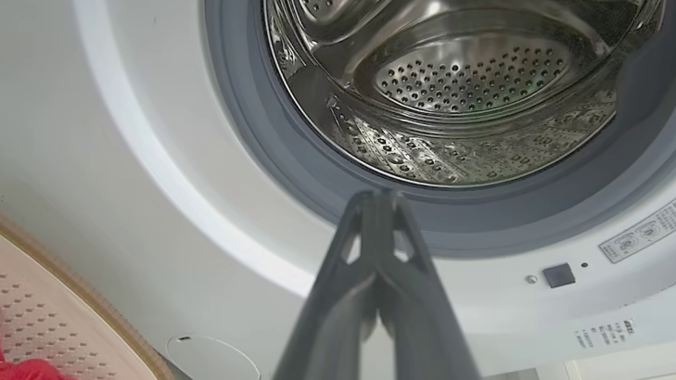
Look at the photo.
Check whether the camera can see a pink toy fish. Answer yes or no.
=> No
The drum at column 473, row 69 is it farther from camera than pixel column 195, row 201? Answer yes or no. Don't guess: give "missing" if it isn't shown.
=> Yes
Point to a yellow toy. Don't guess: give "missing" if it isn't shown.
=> missing
